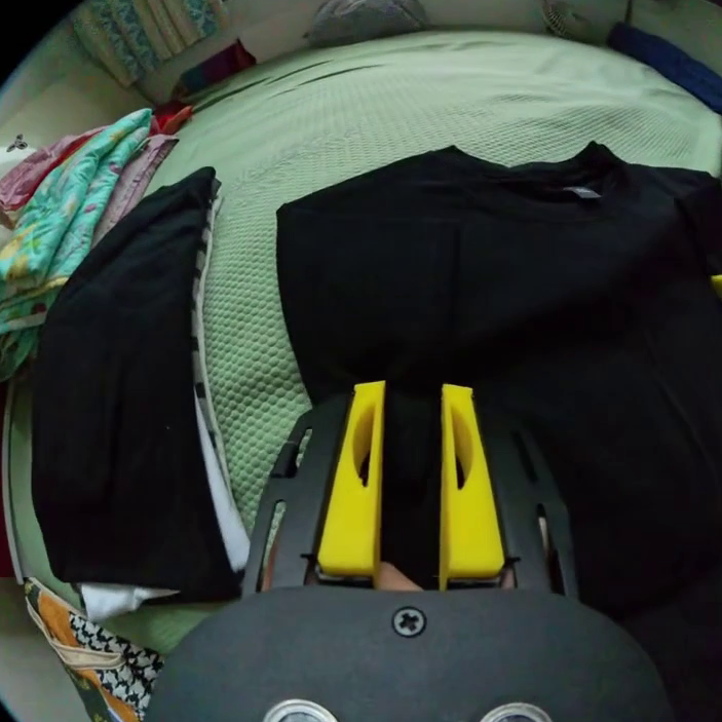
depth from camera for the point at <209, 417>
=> 193 mm.
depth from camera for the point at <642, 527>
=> 100 mm.
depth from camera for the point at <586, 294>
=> 154 mm.
